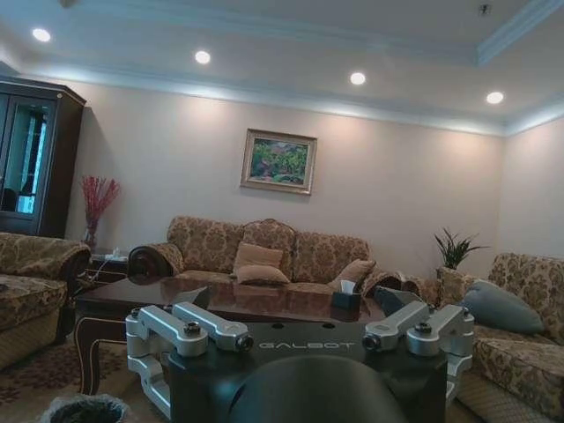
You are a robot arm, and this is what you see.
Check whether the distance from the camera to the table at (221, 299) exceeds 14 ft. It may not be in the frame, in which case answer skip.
nope
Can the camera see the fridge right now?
nope
